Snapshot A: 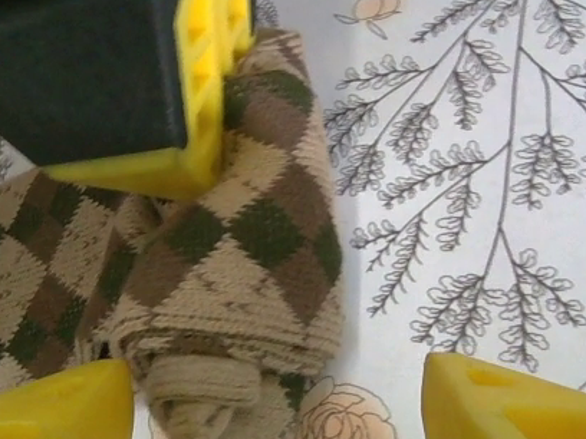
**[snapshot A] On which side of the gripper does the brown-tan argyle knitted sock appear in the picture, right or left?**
left

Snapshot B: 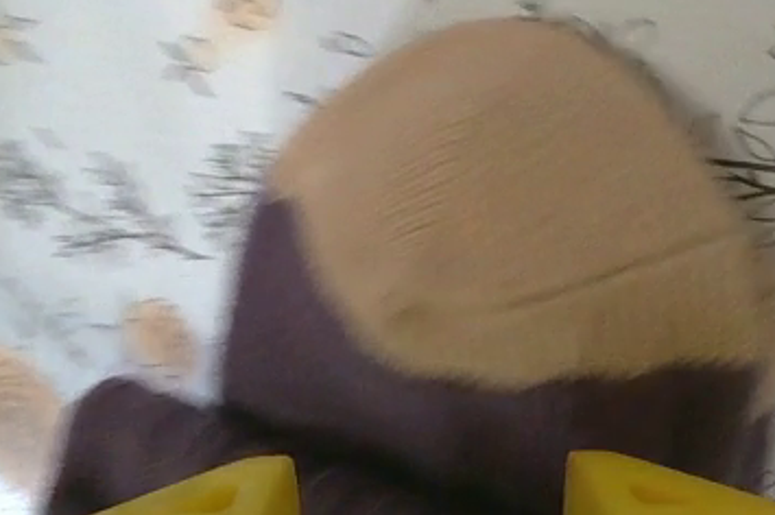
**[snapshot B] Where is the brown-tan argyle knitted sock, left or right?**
right

